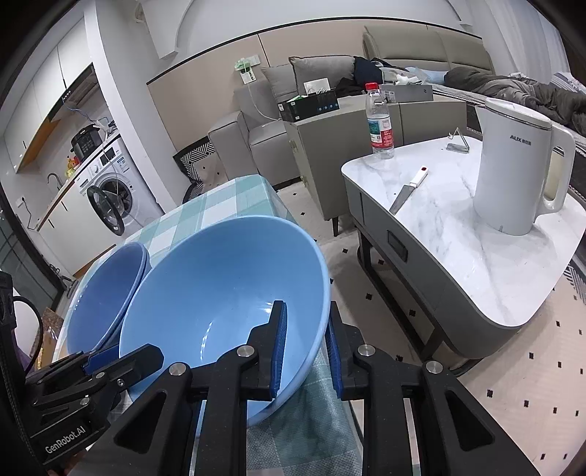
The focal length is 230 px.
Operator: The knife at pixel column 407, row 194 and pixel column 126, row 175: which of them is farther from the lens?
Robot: pixel column 126, row 175
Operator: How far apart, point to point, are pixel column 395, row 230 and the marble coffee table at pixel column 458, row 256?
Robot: 5.9 inches
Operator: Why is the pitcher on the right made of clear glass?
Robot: It isn't clear glass; the pitcher is an opaque white or light grey.
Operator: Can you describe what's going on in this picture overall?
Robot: A black gripper reaches in from the bottom of the view, close to a large blue round container lying on its side on a cloth-covered surface. To the right is a white marble-patterned table with a pitcher, a bottle and a knife-like tool on it. Behind them are a grey sofa, a front-loading washing machine and white cabinets.
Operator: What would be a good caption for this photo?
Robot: A black robotic gripper beside a blue tub in a bright living space with a marble-patterned table.
